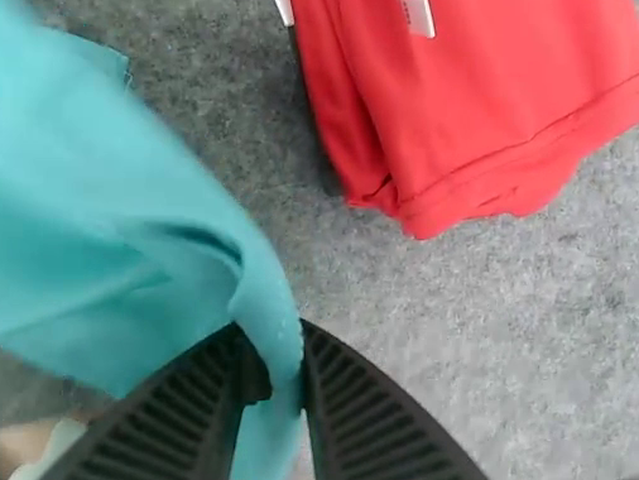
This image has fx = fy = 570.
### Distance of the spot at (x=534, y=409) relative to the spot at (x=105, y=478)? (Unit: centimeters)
27.0cm

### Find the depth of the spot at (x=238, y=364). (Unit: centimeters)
11.7cm

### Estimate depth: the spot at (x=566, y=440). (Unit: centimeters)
31.0cm

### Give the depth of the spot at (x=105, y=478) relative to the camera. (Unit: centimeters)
8.2cm

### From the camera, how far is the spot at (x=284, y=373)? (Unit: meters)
0.122m

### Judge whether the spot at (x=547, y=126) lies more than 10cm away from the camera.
Yes

